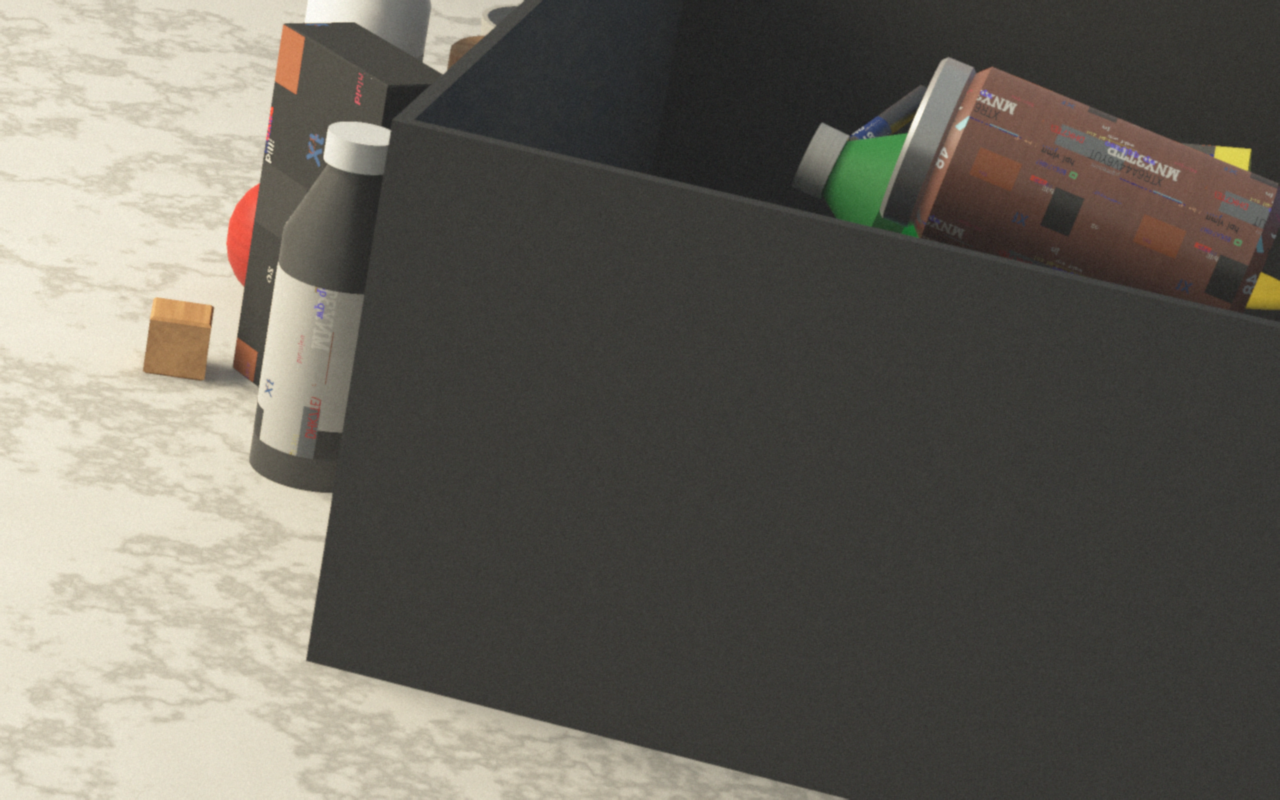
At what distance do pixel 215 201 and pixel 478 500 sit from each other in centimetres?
57.0

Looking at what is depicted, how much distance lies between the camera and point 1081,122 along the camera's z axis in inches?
59.12

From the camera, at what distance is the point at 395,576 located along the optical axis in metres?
1.417

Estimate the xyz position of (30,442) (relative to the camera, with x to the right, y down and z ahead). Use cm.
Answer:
(-26.0, 1.8, 158.9)

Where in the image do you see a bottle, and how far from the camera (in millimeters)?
(318,313), 1565 millimeters

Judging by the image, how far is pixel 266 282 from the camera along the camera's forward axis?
66.19 inches

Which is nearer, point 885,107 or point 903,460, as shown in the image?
point 903,460

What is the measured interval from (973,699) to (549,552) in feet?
0.550

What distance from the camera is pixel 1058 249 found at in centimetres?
149.5

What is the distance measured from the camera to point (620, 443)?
4.530 feet

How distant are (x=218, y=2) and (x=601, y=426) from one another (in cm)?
96.7

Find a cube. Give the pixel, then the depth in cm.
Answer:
[178,339], 168.0 cm

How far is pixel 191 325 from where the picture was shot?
1.678 m

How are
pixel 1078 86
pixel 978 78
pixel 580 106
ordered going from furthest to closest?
1. pixel 1078 86
2. pixel 580 106
3. pixel 978 78

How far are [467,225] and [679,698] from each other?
7.79 inches

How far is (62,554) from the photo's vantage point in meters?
1.488

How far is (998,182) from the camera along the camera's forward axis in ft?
4.893

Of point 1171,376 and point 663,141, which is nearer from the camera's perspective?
point 1171,376

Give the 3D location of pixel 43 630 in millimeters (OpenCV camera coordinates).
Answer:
(-227, 88, 1420)
